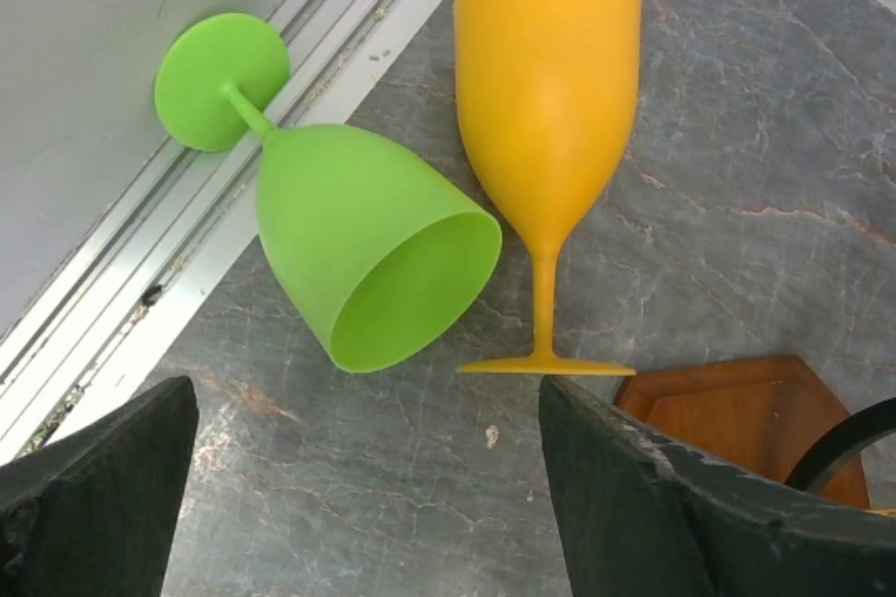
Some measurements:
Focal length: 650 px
Operator: With the camera looking straight north, which compass direction, west or east, leads from the black loop handle seen at [868, 426] toward the stem seen at [255, 118]?
A: west
B: east
Robot: A
Operator: Which of the stem seen at [255, 118] or the black loop handle seen at [868, 426] could be slid right, as the camera sees it, without getting any closer to the other?
A: the stem
B: the black loop handle
Robot: B
Operator: Ranking the objects by how close they appear to the image's bottom edge, closest first, does the black loop handle seen at [868, 426] rank above the stem seen at [255, 118]?
A: yes
B: no
Robot: A
